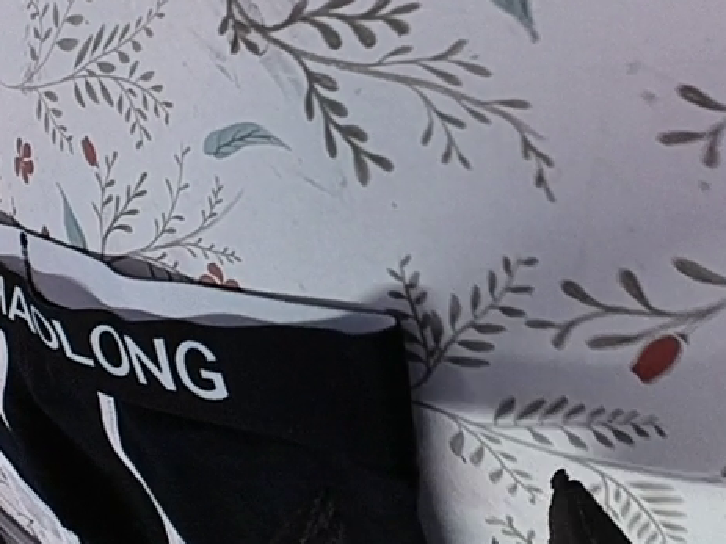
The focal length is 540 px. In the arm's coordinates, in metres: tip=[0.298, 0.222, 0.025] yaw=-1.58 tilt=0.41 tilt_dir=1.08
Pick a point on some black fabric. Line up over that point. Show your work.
Black fabric: pixel (298, 414)
Where the gripper would land: (478, 448)
Offset right in the picture ≈ -0.043 m
Offset up in the picture ≈ 0.004 m
Picture right, in the arm's axes = (cos(yaw), sin(yaw)) = (cos(-1.58), sin(-1.58)) = (-0.009, -1.000)
Picture up, in the arm's axes = (-sin(yaw), cos(yaw)) = (1.000, -0.009)
Move = offset right × picture right + offset up × picture up = -0.043 × (-0.009, -1.000) + 0.004 × (1.000, -0.009) = (0.004, 0.043) m
Goal = tip + move = (0.298, 0.222) + (0.004, 0.043) = (0.302, 0.265) m
Distance to move = √(0.004² + 0.043²) = 0.043 m
Lined up to begin with (within 0.02 m)? 0.043 ≥ 0.02, so no
